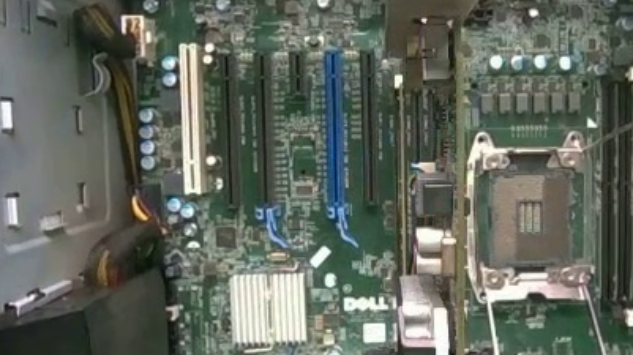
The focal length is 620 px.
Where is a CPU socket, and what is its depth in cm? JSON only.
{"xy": [518, 188], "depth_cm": 37.2}
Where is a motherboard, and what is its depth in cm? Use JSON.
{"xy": [297, 168], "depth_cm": 36.9}
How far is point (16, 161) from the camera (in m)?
0.252
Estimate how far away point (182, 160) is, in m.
0.367
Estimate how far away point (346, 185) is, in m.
0.369
